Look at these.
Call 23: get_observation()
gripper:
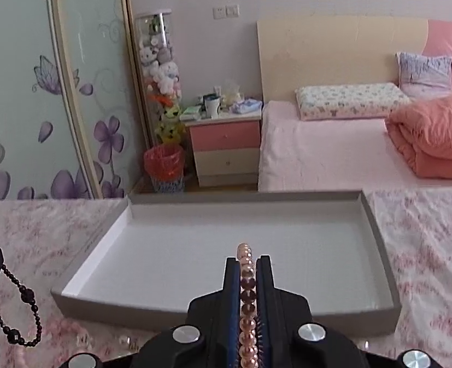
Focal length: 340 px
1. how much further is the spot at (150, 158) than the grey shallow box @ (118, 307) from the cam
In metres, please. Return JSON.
{"value_m": 1.8}
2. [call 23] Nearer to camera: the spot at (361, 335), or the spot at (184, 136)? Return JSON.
{"value": "spot at (361, 335)"}
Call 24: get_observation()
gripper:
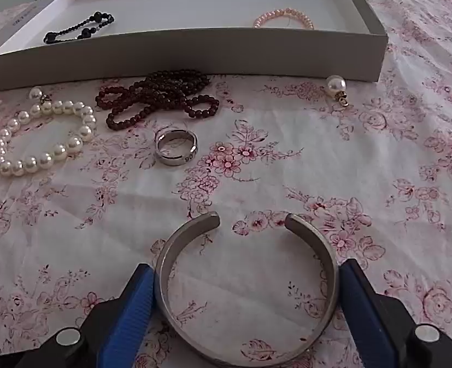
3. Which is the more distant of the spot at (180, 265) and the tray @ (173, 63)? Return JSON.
{"value": "tray @ (173, 63)"}
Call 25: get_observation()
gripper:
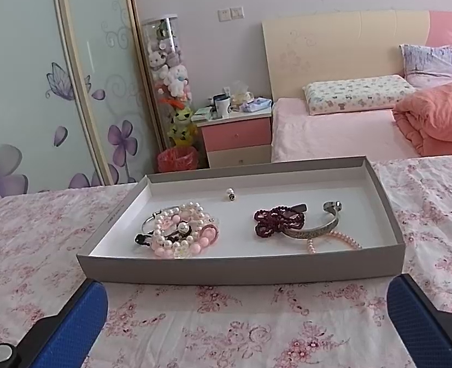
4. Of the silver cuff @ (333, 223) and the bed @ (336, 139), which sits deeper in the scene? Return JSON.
{"value": "bed"}
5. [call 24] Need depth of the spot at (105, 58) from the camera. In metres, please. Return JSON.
{"value_m": 0.2}
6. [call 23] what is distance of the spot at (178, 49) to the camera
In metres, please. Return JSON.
{"value_m": 2.2}
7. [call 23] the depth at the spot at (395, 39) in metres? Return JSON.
{"value_m": 1.9}
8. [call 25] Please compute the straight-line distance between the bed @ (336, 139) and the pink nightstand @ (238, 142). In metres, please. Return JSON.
{"value_m": 0.8}
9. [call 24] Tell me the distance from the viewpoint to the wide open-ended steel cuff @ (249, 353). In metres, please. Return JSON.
{"value_m": 0.1}
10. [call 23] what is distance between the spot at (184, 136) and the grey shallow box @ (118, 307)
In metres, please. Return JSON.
{"value_m": 2.0}
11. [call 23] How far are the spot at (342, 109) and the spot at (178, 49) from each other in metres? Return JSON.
{"value_m": 1.2}
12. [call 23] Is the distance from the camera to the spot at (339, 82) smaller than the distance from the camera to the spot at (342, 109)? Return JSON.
{"value": false}
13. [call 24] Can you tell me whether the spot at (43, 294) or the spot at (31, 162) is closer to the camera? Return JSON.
{"value": "spot at (43, 294)"}
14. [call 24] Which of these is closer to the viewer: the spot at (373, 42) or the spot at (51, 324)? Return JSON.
{"value": "spot at (51, 324)"}
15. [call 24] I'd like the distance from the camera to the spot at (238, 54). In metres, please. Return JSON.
{"value_m": 0.2}
